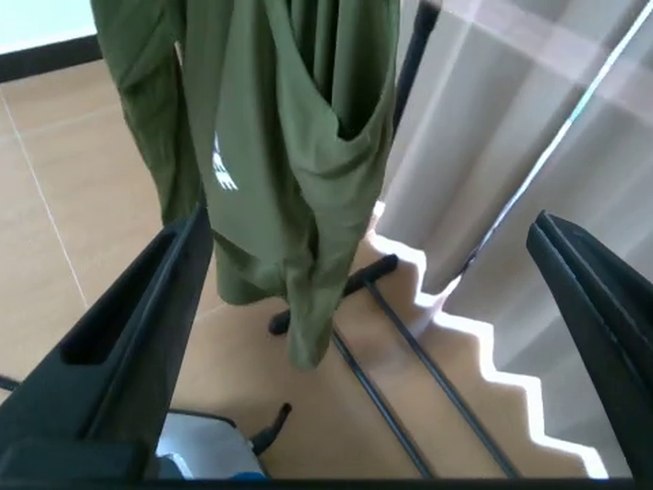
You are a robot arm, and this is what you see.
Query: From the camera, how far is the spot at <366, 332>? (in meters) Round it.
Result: 1.07 m.
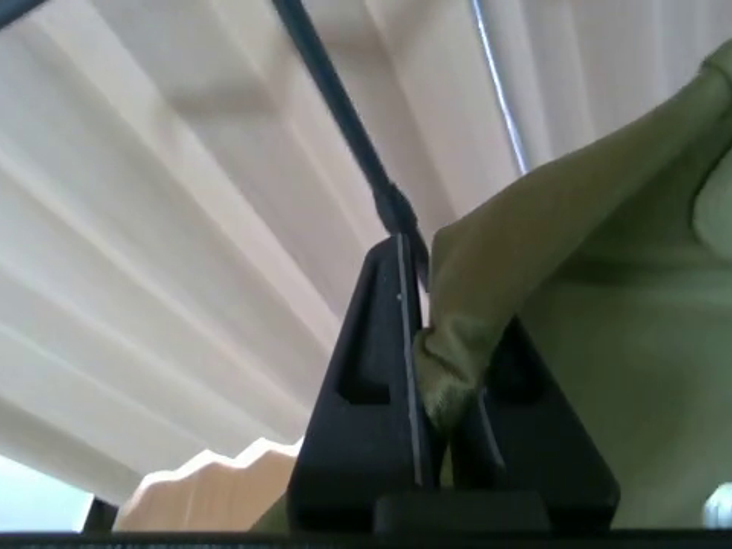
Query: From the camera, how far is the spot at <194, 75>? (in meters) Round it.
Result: 0.59 m.
